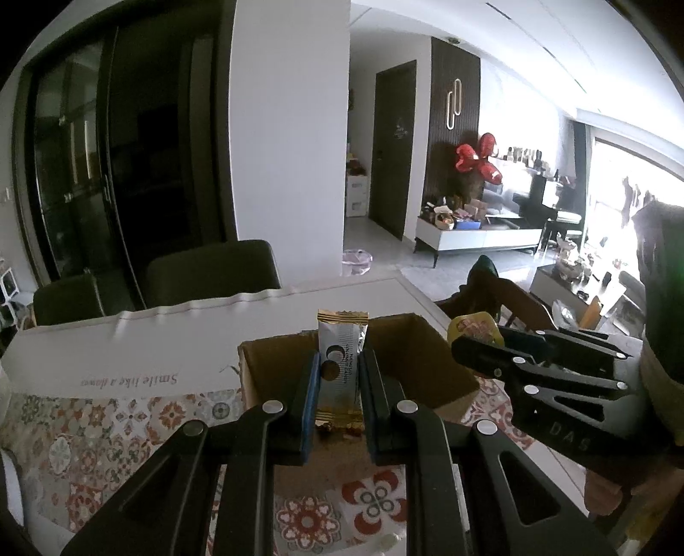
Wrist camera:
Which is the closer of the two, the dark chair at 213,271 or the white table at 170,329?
The white table.
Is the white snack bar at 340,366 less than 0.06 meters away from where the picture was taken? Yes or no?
No.
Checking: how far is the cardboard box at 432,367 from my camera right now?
0.32 meters.
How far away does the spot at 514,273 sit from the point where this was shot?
2.38 meters.
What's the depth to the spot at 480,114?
2.02 meters.
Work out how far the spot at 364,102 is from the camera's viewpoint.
3.00 meters.
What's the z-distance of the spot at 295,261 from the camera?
1.49 meters.
